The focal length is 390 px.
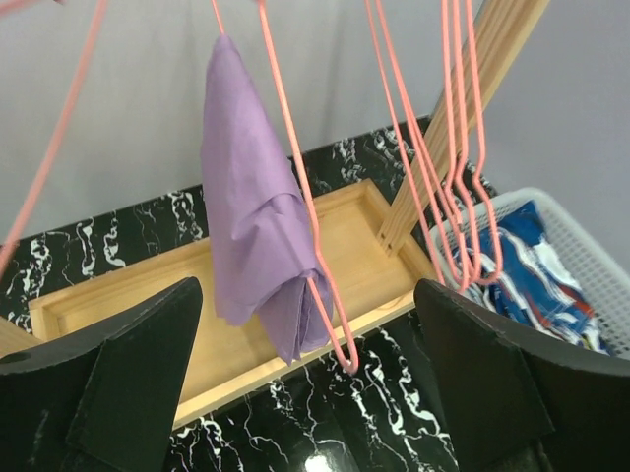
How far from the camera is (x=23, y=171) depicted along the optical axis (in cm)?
53.2

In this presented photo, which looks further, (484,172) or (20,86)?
(484,172)

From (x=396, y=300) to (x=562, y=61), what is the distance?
47.5 centimetres

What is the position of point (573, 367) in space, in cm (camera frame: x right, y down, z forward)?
(4.4, 2.2, 6.6)

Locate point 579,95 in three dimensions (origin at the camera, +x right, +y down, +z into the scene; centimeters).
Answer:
(42.5, -23.3, 61.4)

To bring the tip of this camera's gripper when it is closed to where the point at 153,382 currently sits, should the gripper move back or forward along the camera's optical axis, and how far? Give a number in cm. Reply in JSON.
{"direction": "back", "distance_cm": 4.7}

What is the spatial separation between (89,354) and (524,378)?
0.281 feet

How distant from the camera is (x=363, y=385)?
0.564m

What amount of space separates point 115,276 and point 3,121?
0.239m

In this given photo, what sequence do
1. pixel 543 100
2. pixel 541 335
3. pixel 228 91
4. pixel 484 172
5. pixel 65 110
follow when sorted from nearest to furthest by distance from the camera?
pixel 541 335, pixel 228 91, pixel 65 110, pixel 543 100, pixel 484 172

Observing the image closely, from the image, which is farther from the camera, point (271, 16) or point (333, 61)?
point (333, 61)

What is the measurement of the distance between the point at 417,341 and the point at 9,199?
2.144ft

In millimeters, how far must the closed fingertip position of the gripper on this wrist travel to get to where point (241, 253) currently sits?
170

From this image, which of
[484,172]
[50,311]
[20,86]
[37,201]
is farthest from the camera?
[484,172]

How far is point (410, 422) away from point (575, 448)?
540 millimetres

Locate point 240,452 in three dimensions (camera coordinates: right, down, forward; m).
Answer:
(-0.100, 0.282, 0.503)

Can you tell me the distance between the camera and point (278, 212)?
28.7cm

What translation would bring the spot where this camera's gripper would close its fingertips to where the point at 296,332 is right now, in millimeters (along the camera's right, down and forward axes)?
(-17, 69, 213)

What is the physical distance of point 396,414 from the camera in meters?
0.548

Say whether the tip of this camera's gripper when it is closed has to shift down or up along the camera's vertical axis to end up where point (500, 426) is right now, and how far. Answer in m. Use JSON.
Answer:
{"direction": "down", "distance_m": 0.022}

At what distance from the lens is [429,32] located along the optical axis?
2.271 feet

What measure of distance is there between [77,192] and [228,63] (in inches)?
15.97

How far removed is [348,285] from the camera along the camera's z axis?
639 millimetres

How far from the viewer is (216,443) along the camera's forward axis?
0.506 meters

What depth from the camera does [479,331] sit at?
94 millimetres

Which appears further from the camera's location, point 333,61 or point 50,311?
point 333,61

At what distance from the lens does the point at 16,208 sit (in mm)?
576
